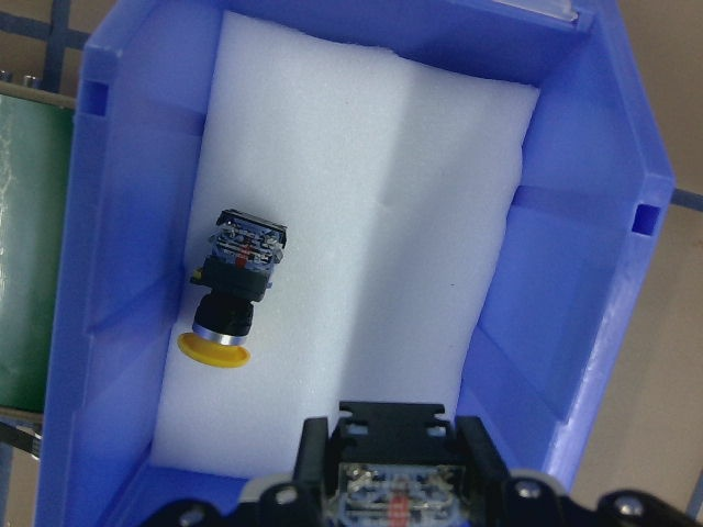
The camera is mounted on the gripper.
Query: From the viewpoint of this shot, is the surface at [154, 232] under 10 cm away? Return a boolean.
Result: false
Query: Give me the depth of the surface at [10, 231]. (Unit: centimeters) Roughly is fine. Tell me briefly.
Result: The surface at [10, 231] is at a depth of 24 cm.
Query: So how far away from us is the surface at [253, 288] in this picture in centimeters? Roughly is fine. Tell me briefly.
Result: The distance between the lens and the surface at [253, 288] is 26 cm.
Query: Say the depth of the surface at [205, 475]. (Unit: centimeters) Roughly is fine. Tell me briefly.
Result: The camera sees the surface at [205, 475] at a depth of 31 cm.
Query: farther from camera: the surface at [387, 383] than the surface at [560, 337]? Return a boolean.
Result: true
